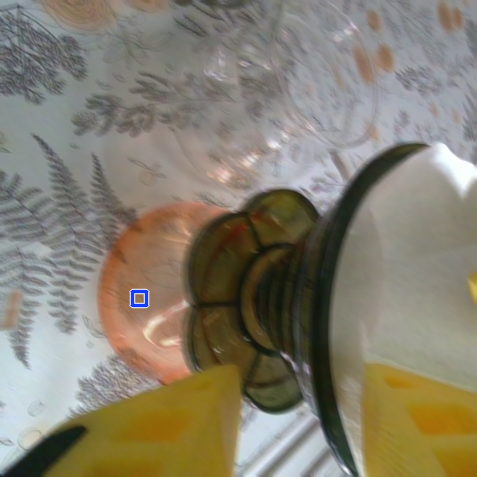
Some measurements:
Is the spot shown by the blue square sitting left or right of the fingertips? It's left for the spot shown by the blue square.
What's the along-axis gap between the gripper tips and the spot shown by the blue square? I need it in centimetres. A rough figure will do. Approximately 11 cm.
